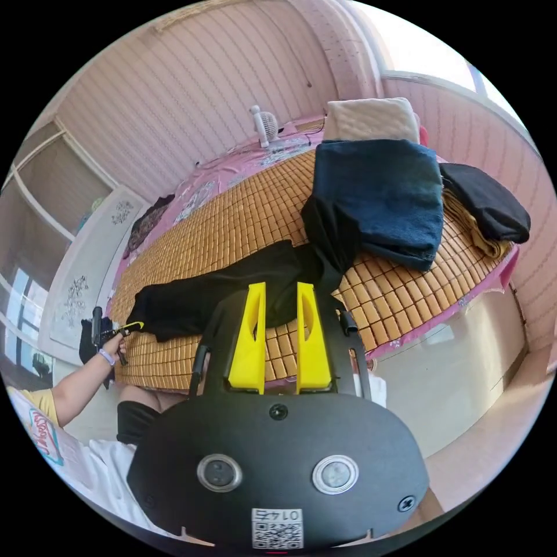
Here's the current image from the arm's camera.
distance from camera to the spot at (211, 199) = 75 cm
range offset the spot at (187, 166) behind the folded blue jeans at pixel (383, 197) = 109 cm
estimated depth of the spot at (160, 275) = 61 cm
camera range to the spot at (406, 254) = 25 cm
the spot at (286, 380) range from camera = 28 cm
